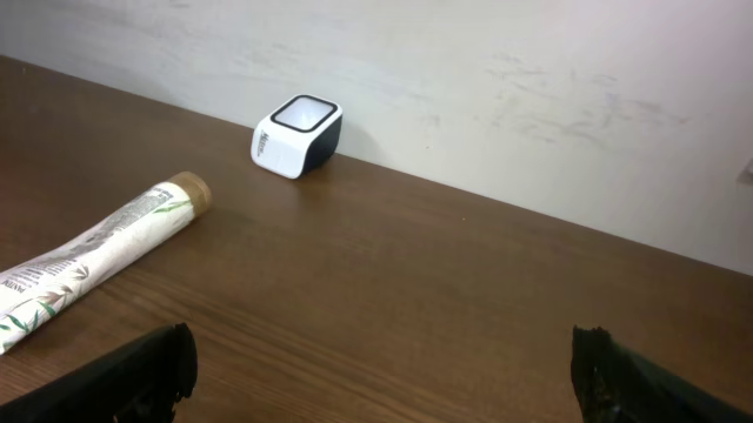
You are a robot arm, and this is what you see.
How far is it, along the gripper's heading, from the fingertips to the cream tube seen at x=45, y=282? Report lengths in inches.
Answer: Estimated 6 inches.
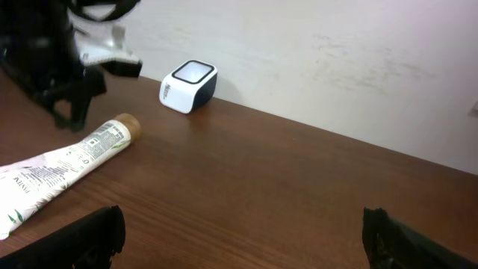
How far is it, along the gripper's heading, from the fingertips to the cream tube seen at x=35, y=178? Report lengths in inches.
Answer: Estimated 6 inches.
